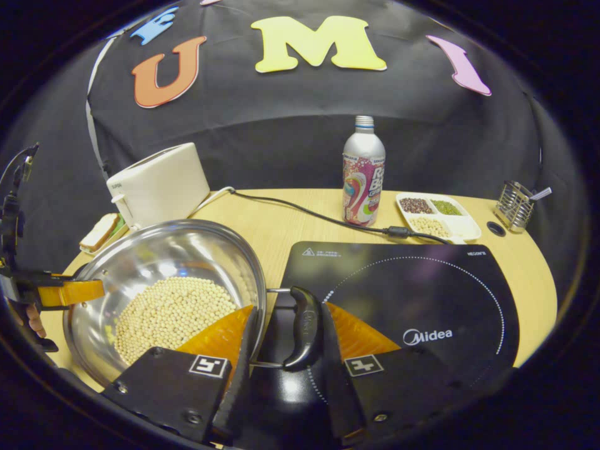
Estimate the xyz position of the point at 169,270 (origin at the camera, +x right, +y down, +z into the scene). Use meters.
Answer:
(-0.180, 0.071, 0.228)

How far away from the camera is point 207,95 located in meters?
0.427

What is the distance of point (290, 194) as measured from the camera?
46.5 centimetres

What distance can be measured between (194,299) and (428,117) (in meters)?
0.699

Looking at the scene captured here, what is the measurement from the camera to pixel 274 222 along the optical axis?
0.367 metres

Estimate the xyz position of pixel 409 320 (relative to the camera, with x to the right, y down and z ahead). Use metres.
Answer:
(0.097, 0.092, 0.136)

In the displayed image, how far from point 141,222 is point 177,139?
0.391m

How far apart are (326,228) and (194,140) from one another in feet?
1.689

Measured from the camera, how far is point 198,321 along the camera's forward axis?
0.170 metres

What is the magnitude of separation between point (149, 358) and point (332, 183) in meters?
0.605

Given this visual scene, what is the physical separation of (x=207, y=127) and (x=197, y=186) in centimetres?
24.6

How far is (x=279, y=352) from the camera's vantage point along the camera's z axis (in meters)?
0.125

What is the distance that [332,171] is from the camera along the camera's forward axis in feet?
1.865

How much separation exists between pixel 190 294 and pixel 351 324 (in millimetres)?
192

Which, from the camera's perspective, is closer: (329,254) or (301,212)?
(329,254)

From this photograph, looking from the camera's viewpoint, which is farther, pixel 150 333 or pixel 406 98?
pixel 406 98

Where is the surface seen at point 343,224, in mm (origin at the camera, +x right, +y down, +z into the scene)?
(75, -1, 342)

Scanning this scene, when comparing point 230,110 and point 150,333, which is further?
point 230,110

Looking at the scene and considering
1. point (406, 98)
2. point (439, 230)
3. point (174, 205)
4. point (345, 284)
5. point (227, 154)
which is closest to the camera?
point (345, 284)

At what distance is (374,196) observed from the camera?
11.92 inches

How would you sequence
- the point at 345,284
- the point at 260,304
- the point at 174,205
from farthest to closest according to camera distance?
the point at 174,205
the point at 345,284
the point at 260,304

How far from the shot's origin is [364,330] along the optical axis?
0.098 meters

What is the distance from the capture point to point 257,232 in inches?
13.63
